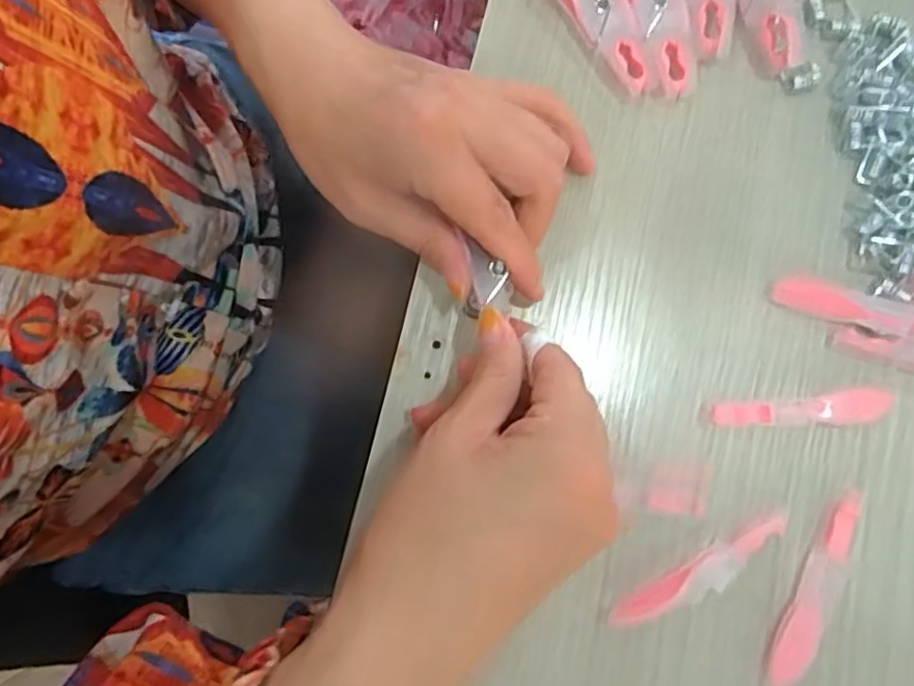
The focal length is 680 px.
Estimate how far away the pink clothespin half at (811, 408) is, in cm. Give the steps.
Endpoints: (706, 419), (894, 401)
Physical span ≈ 7.8 cm
Apparent span = √((894 - 706)² + (419 - 401)²) = 189 px
Distance = focal length · physical span / apparent span = 680 · 7.8 / 189 = 28.1 cm
